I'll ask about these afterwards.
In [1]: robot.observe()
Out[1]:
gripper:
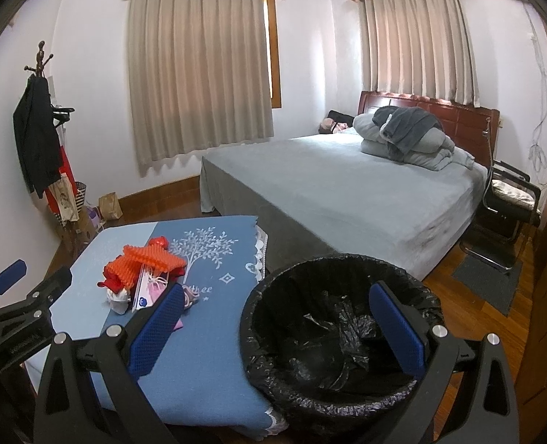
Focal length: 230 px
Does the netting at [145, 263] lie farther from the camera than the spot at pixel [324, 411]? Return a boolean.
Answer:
True
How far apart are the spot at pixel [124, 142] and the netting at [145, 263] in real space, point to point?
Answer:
2.07 m
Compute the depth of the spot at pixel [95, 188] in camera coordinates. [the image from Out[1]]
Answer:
1.75 m
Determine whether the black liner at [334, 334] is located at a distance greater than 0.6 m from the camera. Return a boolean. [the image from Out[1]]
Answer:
False
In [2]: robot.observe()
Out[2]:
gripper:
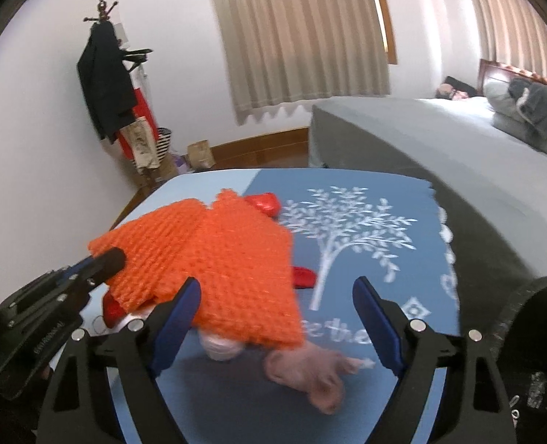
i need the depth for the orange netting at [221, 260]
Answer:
0.16 m
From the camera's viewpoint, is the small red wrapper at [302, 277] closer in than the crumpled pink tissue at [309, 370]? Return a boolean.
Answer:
False
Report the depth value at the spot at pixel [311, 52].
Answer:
1.53 m
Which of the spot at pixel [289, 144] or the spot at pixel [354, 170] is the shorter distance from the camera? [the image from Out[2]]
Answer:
The spot at pixel [354, 170]
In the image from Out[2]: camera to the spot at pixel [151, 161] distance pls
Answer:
1.27 m
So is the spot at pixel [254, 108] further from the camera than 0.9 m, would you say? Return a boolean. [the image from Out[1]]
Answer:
True
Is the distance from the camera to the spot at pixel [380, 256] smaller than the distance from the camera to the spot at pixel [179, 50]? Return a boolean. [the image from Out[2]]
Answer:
True
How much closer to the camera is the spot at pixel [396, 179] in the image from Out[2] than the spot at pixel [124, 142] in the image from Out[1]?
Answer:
1.40 m
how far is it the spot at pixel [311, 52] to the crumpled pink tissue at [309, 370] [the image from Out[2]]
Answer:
2.14 m
